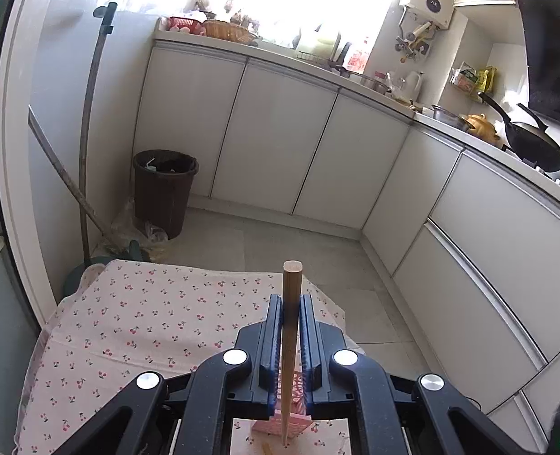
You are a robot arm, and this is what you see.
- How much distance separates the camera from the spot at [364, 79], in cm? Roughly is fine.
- The camera is 121 cm from the spot at [364, 79].
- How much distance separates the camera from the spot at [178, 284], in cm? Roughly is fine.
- The camera is 54 cm from the spot at [178, 284].
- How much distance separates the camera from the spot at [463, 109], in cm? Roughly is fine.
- The camera is 132 cm from the spot at [463, 109].
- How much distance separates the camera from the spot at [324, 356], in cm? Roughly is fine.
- The camera is 8 cm from the spot at [324, 356].
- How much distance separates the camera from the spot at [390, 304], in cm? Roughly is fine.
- The camera is 113 cm from the spot at [390, 304].
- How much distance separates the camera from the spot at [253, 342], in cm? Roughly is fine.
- The camera is 9 cm from the spot at [253, 342].
